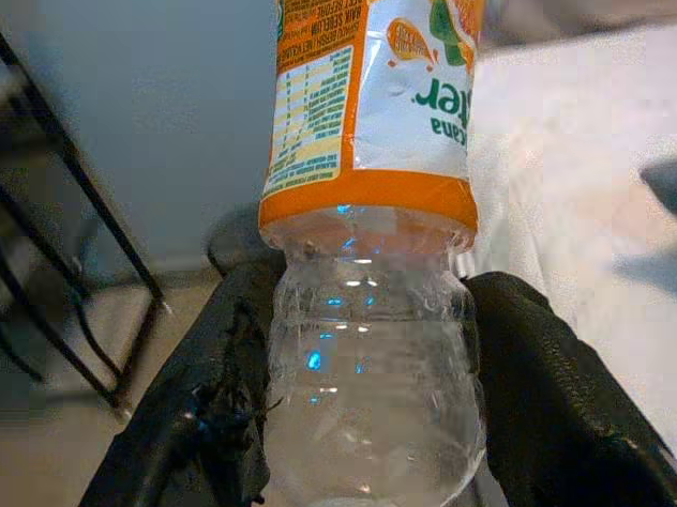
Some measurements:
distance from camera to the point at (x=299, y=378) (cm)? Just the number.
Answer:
7.9
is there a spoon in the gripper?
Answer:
No, no spoon there
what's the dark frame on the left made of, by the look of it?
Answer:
Looks like black metal bars
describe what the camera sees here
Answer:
A clear bottle with an orange and white label is upside down between two black gripper fingers, with a white surface on the right and a black frame on the left.
